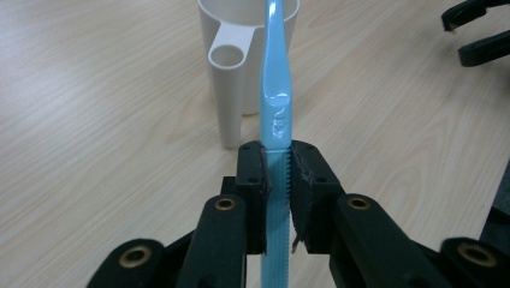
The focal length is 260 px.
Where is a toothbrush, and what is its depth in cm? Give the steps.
Location: (276, 89)
Endpoints: (261, 144), (290, 144)
Apparent span = 290 − 261 = 29 px
True span ≈ 1.1 cm
Distance = focal length × true span / apparent span = 260 × 1.1 / 29 = 9.9 cm
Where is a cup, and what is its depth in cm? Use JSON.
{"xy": [245, 59], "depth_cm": 14.9}
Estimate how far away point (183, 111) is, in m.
0.252
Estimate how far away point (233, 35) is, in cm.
16.2
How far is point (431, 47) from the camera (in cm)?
33.6
